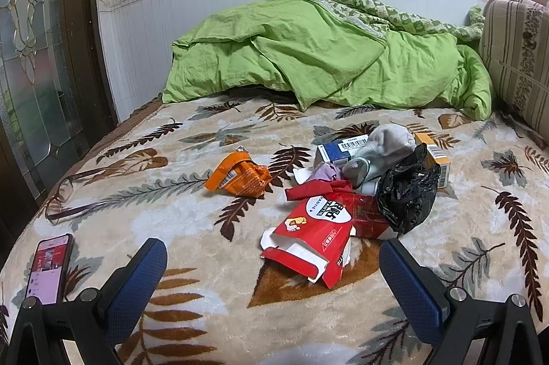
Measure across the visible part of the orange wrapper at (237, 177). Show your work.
True size: about 6.6 cm
Opposite edges: (219, 164), (261, 196)
Size in pixels = sqrt((261 - 219)^2 + (196 - 164)^2) = 53 px
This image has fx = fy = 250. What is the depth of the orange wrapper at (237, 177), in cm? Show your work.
Depth = focal length * true size / size in pixels = 250 * 6.6 / 53 = 31.1 cm
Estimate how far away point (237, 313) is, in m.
0.181
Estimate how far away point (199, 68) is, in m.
0.684
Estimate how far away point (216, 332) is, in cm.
16.6
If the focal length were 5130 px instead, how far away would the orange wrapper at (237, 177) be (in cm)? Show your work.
Depth = focal length * true size / size in pixels = 5130 * 6.6 / 53 = 638.8 cm
